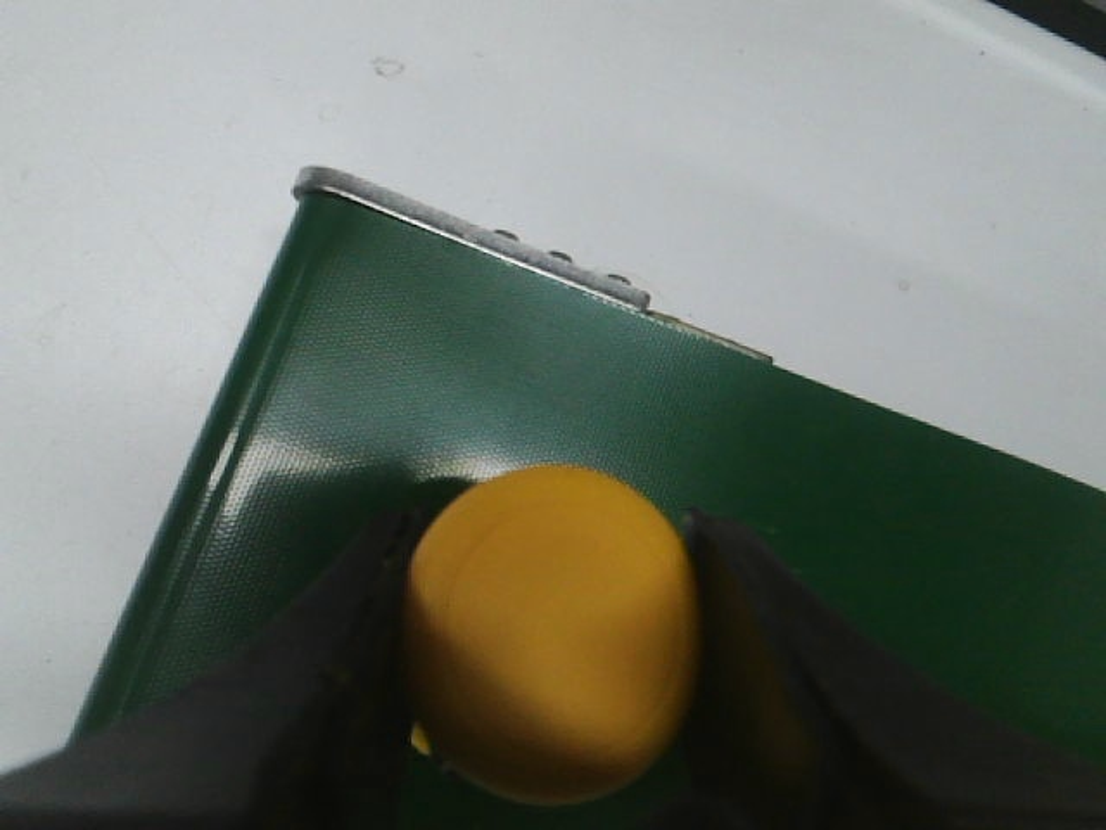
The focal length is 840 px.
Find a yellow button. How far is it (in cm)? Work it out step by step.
Position in the image: (550, 614)
Opposite edges: (405, 634), (697, 634)
Size in the image = 697 - 405 = 292 px
Actual size ≈ 3.7 cm
Depth = focal length · actual size / size in the image = 840 · 3.7 / 292 = 10.6 cm
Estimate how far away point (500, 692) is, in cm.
9.9
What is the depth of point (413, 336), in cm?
17.8
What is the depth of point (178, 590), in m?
0.16
